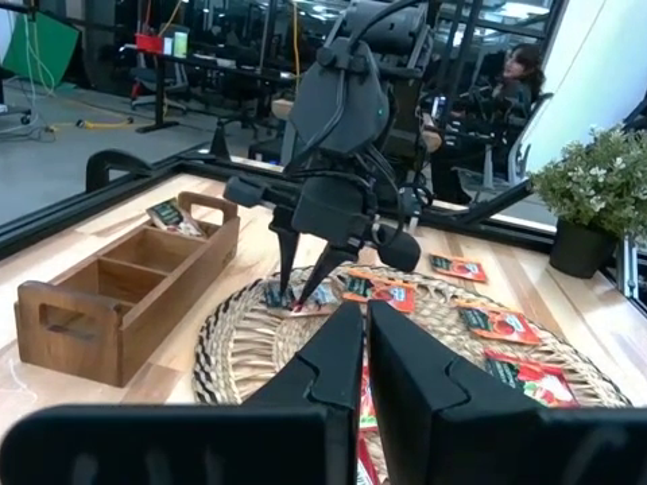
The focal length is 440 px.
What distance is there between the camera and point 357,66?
12.07 inches

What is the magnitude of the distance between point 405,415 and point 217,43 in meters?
4.150

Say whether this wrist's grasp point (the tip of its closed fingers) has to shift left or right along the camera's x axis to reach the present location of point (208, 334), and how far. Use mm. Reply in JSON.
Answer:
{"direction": "left", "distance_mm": 104}

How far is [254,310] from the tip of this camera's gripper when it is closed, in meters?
0.300

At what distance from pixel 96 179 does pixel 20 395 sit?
0.475m

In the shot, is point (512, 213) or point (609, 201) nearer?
point (609, 201)

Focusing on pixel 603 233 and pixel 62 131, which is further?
pixel 62 131

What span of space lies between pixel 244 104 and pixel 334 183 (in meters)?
3.925

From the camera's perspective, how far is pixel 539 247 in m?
0.824

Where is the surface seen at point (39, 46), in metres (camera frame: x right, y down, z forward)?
(-2.203, -1.523, 3.387)

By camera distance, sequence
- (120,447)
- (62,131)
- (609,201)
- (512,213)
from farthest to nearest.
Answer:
(62,131) > (512,213) > (609,201) > (120,447)

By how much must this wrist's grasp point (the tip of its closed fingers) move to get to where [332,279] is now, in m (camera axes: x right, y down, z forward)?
(0.000, 0.024, 0.417)

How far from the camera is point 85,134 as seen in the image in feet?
12.112

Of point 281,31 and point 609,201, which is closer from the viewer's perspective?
point 609,201

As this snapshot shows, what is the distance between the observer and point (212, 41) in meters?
3.734

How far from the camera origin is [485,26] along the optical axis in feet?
9.196

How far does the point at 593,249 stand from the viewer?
0.716 m

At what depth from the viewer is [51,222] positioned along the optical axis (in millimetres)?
546

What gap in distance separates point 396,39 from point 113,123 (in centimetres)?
423.9

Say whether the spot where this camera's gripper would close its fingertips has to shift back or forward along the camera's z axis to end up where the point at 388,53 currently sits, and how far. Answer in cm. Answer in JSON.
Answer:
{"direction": "forward", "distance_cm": 23.9}

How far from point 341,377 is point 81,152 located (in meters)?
3.701

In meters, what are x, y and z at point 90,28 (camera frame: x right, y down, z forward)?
(-2.120, -1.948, 3.982)

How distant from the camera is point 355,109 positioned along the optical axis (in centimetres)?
32.0

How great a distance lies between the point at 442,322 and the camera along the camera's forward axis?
1.599 ft

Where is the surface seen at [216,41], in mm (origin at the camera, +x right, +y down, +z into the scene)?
(-913, -1717, 3734)

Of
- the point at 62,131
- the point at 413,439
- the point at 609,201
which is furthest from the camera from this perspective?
the point at 62,131

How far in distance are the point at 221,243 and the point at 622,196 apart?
609mm
